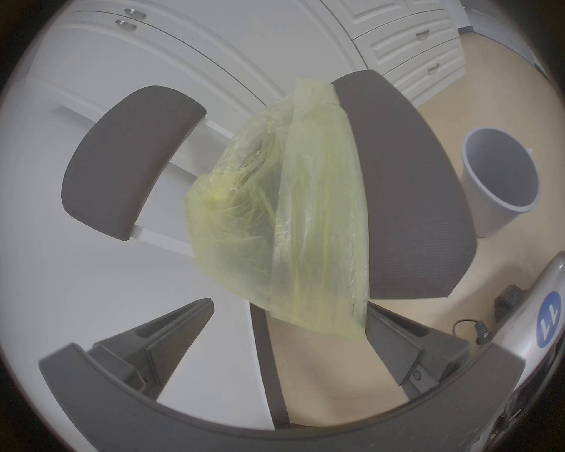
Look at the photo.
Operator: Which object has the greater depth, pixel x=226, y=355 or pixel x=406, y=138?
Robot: Pixel x=226, y=355.
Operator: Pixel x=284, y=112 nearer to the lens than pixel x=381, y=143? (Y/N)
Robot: N.
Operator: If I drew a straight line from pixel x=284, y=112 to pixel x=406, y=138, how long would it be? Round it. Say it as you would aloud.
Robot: Twenty-one centimetres.
